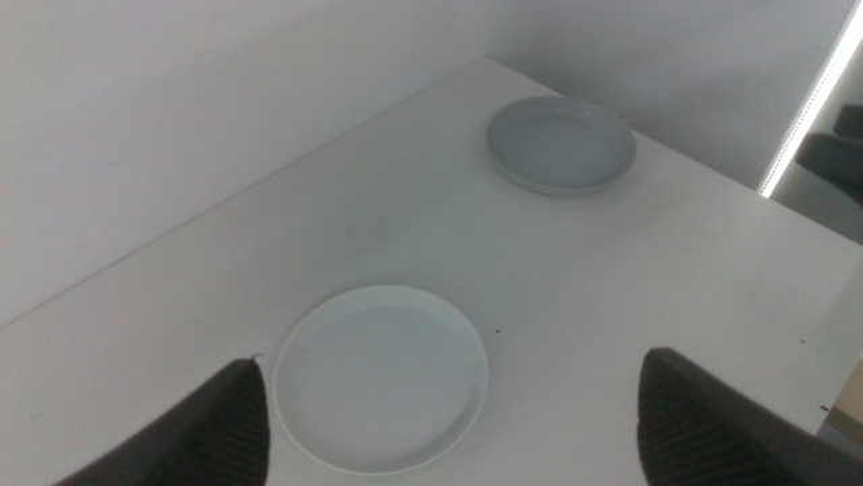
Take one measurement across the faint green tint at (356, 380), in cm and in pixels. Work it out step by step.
Physical span ≈ 19.5 cm
Edge pixels: (273, 380), (488, 380)
Apparent span = 488 − 273 = 215 px
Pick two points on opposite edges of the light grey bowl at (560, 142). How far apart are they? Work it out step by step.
Physical span ≈ 18.1 cm
Edge pixels: (487, 145), (635, 145)
Apparent span = 635 − 487 = 148 px
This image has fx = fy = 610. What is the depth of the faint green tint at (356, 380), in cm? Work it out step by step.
Distance = focal length × physical span ÷ apparent span = 610 × 19.5 ÷ 215 = 55.3 cm
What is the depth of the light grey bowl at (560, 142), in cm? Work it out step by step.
Distance = focal length × physical span ÷ apparent span = 610 × 18.1 ÷ 148 = 74.6 cm
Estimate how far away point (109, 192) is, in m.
0.60
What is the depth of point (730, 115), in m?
0.83
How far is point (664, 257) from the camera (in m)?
0.65
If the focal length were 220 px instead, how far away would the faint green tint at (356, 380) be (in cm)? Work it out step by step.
Distance = focal length × physical span ÷ apparent span = 220 × 19.5 ÷ 215 = 20.0 cm
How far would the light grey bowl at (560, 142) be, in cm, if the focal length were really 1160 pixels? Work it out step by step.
Distance = focal length × physical span ÷ apparent span = 1160 × 18.1 ÷ 148 = 141.9 cm
